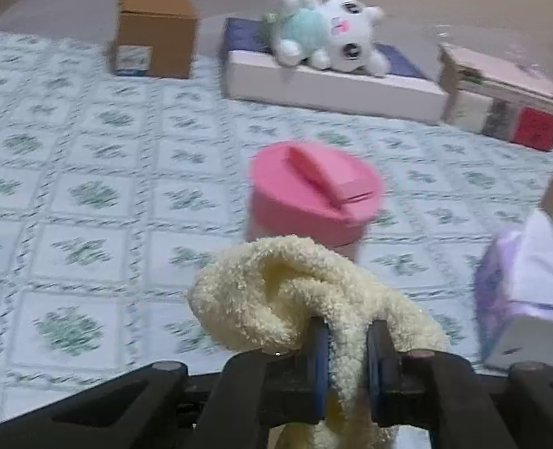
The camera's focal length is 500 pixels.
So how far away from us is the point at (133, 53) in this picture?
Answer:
Approximately 27.7 in
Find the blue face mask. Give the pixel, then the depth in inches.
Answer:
I can't spot any blue face mask.
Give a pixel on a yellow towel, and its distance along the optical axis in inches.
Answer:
(292, 301), 6.1 in
